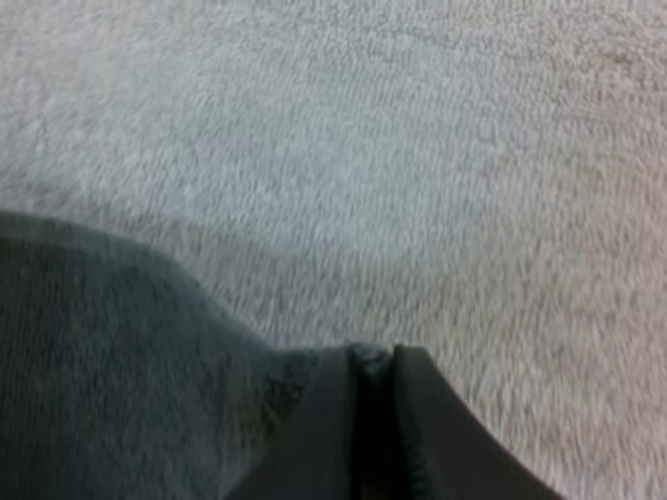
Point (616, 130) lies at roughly 18.5cm from the camera.
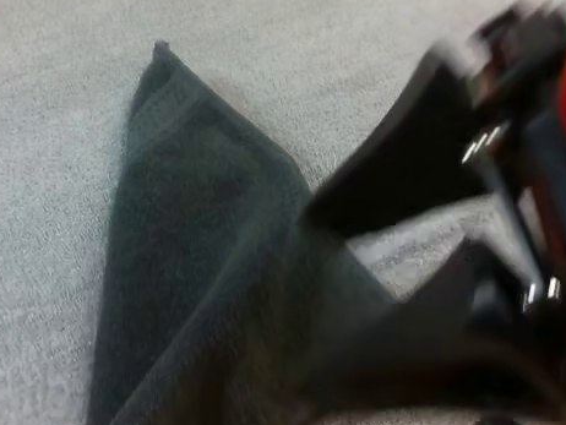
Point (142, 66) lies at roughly 46.6cm from the camera.
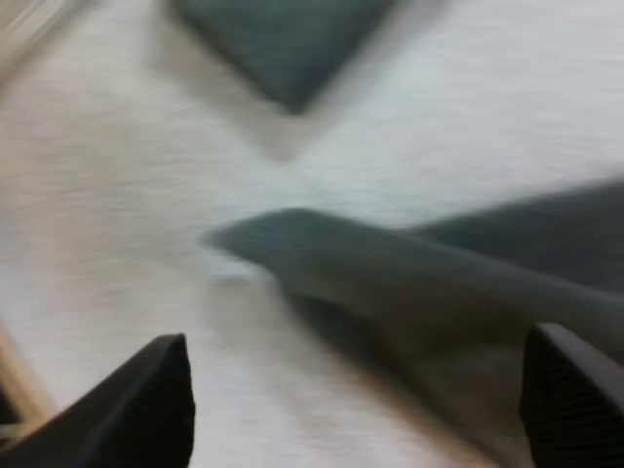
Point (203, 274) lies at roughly 34.3cm from the camera.
